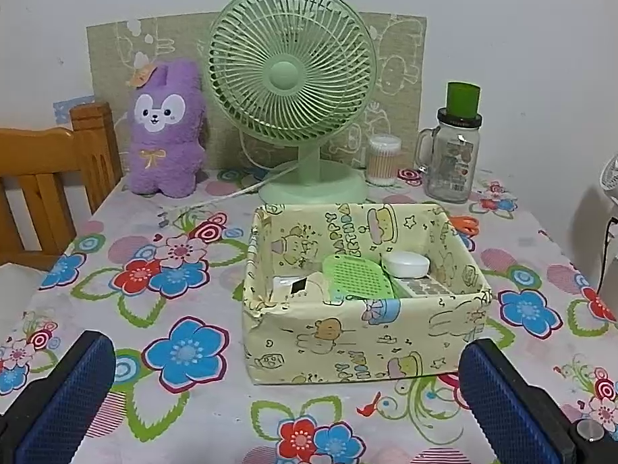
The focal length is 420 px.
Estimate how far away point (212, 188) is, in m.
0.692
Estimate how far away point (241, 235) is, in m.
0.563
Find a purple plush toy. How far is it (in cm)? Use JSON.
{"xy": [166, 137], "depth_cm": 63.3}
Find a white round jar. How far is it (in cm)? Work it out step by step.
Pixel: (405, 265)
Opposite edges: (382, 265), (430, 265)
Size in the image = 430 - 382 = 48 px
Actual size ≈ 4.9 cm
Depth = focal length × actual size / size in the image = 420 × 4.9 / 48 = 42.9 cm
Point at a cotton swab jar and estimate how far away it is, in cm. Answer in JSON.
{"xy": [383, 161], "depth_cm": 67.9}
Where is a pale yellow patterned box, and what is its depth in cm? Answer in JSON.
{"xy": [348, 353], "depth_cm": 31.9}
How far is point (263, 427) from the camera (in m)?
0.308
